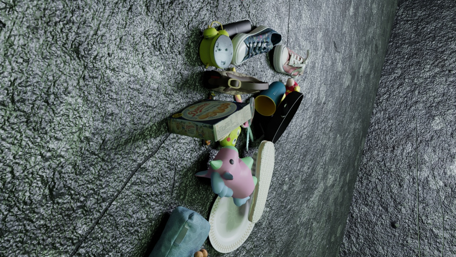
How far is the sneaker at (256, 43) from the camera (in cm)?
94.0
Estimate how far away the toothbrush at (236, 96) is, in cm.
96.3
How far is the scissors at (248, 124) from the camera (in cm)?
102.6
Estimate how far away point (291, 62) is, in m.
1.137
